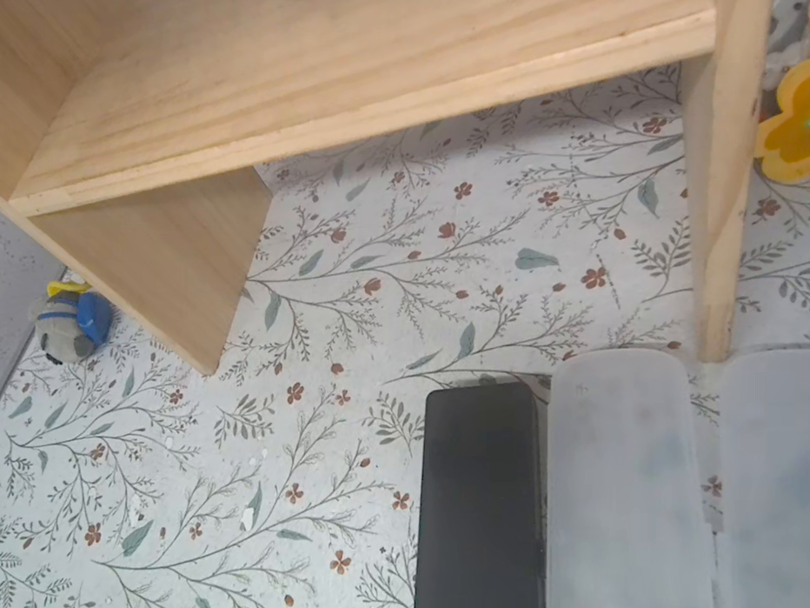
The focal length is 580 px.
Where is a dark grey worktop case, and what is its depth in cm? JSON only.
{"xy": [481, 569], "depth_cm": 32.4}
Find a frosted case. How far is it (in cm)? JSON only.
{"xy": [631, 514], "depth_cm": 31.6}
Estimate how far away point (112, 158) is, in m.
0.324
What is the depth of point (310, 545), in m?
0.400
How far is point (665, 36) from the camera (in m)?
0.192
